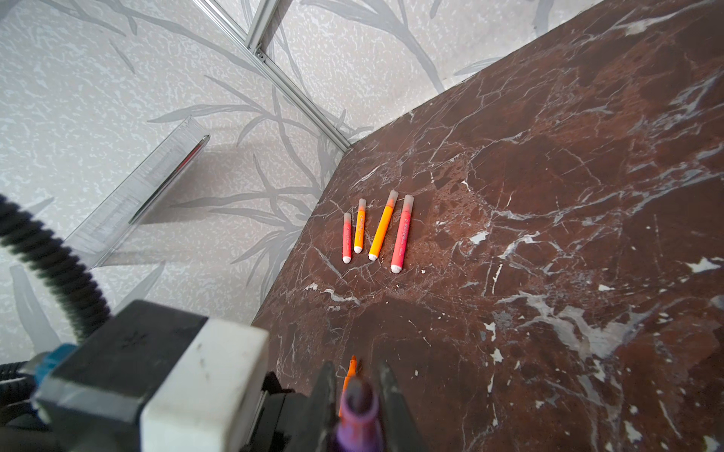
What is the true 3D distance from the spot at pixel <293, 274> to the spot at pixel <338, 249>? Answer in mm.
171
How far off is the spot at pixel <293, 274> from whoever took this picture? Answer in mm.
634
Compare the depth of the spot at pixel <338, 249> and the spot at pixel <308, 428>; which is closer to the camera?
spot at pixel <308, 428>
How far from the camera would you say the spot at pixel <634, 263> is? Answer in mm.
190
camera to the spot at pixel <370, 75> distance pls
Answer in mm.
664
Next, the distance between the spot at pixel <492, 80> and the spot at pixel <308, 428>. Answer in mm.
551
